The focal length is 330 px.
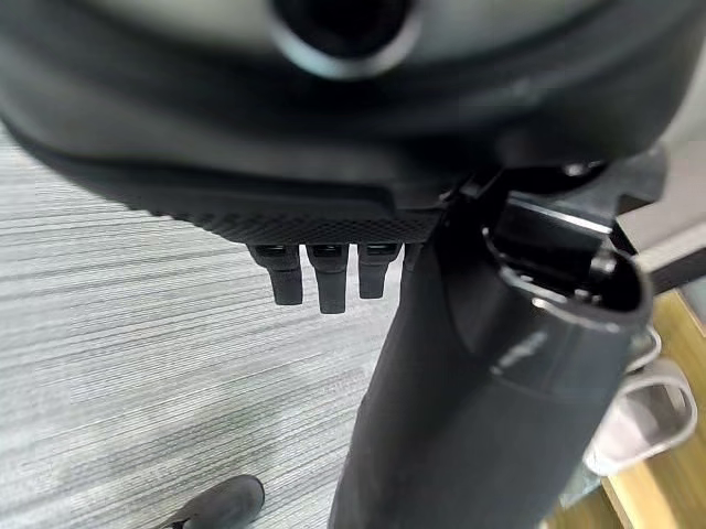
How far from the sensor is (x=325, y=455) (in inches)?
21.58

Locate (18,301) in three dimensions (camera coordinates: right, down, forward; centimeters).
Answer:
(-50.7, 3.3, 47.2)

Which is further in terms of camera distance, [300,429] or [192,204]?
[300,429]

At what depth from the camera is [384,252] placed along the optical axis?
0.123 m

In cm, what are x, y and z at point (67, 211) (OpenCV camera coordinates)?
(-48.2, -10.7, 52.7)

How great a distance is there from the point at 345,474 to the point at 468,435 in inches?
1.94

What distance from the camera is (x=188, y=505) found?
453 millimetres

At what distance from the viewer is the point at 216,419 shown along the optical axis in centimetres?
51.0

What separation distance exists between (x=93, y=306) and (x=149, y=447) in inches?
8.88

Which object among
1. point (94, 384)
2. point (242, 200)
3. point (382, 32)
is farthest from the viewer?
point (94, 384)

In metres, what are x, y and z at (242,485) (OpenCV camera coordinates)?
(-0.187, 0.302, 0.486)

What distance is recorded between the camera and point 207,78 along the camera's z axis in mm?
43

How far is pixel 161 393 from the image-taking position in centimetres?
49.7

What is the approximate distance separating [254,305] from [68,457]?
312 mm

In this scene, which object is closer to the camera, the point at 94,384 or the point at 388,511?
the point at 388,511

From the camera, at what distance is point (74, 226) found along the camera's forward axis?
524mm

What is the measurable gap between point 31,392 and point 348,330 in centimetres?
46.0

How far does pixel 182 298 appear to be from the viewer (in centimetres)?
54.4

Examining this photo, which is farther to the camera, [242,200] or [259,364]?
[259,364]

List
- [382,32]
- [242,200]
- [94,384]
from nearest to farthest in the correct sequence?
[382,32]
[242,200]
[94,384]

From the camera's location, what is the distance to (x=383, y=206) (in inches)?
2.53

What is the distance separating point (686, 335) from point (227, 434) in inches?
28.47

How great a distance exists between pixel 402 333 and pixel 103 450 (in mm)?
581
